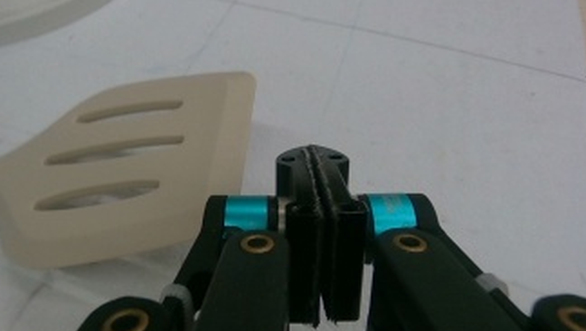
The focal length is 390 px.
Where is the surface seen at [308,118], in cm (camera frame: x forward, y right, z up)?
(18.4, 0.7, 2.2)

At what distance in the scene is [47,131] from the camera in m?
0.153

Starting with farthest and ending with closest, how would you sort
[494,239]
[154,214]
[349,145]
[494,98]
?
1. [494,98]
2. [349,145]
3. [494,239]
4. [154,214]

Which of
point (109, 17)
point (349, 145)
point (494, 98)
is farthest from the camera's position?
point (109, 17)

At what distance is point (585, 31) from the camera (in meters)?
0.234

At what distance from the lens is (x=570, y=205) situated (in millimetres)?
166

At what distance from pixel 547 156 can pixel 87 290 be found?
19.5 centimetres

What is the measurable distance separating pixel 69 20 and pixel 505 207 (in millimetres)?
239

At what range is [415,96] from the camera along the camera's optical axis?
19.6 cm

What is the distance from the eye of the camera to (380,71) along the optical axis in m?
0.205

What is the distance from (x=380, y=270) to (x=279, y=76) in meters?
0.144

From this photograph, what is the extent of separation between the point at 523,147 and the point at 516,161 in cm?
1.0

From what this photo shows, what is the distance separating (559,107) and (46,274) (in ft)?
0.772

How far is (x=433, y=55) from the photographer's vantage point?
0.214 m

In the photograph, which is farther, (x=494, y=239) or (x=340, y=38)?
(x=340, y=38)

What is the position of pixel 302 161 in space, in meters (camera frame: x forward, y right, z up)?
(0.104, 0.002, 0.001)

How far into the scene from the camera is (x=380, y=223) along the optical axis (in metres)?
0.082

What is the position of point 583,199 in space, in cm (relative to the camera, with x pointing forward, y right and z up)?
(16.8, 11.8, -1.4)

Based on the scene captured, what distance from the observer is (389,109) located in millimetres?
190

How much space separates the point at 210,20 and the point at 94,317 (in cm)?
19.9

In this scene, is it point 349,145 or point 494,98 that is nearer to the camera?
point 349,145

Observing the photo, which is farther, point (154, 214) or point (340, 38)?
point (340, 38)

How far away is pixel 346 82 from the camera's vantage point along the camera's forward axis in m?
0.199
